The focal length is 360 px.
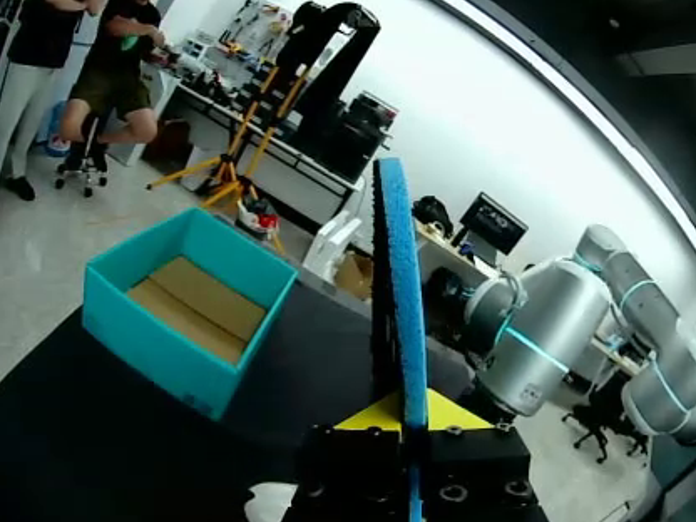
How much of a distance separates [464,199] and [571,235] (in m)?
1.24

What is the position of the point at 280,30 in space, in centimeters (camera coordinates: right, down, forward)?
(-74.3, -212.3, 278.4)

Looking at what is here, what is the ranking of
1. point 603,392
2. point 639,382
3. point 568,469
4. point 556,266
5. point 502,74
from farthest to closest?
point 603,392 > point 502,74 > point 568,469 > point 639,382 > point 556,266

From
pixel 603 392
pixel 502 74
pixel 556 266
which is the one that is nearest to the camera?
pixel 556 266

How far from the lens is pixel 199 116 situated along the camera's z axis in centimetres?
309.6

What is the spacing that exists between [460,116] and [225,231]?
2748 millimetres

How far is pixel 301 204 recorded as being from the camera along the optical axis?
337.1 centimetres

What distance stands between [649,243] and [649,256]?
0.576 feet

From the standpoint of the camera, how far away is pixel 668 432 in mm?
365

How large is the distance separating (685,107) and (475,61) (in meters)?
2.23

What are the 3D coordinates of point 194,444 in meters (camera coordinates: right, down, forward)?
(-0.250, 0.276, 0.460)

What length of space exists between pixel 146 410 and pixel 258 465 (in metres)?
0.20

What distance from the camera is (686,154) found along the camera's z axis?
7.240 ft

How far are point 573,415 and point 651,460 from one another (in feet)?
9.70

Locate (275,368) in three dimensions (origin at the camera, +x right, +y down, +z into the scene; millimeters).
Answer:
(-157, 221, 704)

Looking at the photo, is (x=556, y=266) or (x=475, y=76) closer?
(x=556, y=266)

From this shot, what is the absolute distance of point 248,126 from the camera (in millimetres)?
2650

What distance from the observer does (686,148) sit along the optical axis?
217.6cm

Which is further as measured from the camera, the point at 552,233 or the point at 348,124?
the point at 552,233

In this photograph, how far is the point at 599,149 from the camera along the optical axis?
2.78 metres

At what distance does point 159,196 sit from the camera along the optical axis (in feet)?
8.03

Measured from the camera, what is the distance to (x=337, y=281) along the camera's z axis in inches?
113.91

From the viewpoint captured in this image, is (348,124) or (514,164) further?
(514,164)
